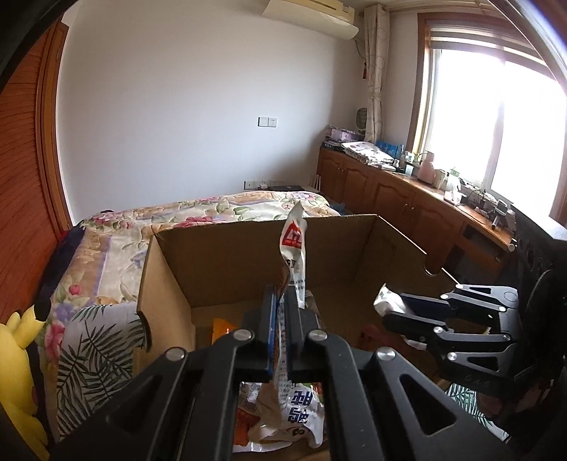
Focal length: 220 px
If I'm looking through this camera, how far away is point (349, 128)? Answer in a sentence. I'd estimate 2050 millimeters.
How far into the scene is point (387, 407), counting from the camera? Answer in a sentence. Its depth is about 44 millimeters.
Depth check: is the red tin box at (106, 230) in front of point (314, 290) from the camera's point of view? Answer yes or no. I'd need a view that shows the red tin box, and this one doesn't.
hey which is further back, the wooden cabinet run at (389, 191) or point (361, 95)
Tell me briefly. Point (361, 95), by depth.
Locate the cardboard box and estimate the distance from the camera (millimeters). (230, 255), 248 millimeters
